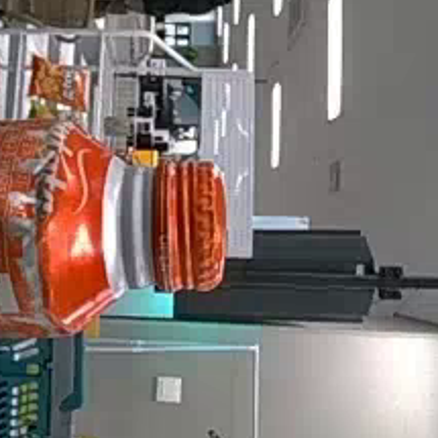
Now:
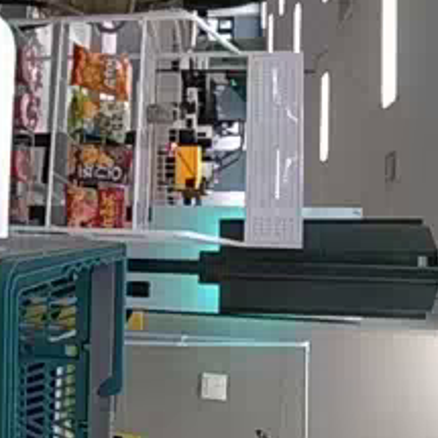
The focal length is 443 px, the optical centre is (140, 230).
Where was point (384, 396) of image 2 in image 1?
[326, 394]
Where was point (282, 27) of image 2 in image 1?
[236, 36]
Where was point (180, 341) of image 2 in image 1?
[135, 346]
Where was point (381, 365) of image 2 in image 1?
[325, 365]
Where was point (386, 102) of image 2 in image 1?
[331, 115]
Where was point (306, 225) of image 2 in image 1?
[256, 235]
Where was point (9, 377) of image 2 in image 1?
out of view
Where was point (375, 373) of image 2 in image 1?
[319, 373]
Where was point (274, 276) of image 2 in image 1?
[225, 284]
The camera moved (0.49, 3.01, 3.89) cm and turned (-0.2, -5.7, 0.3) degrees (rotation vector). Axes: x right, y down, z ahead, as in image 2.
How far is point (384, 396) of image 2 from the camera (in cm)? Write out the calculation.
In image 1: (326, 394)
Lens distortion: small
Corrected for the turn = (326, 394) rotated by (0.2, 5.7, -0.3) degrees = (381, 399)
Disparity in x = 381 - 384 = -3 px, too small to triangulate
Estimated depth ≈ 207.3 cm
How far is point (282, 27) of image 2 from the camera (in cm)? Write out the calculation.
In image 1: (236, 36)
Lens distortion: small
Corrected for the turn = (236, 36) rotated by (0.2, 5.7, -0.3) degrees = (282, 28)
Disparity in y = 28 - 27 = 1 px, too small to triangulate
Estimated depth ≈ 658.6 cm
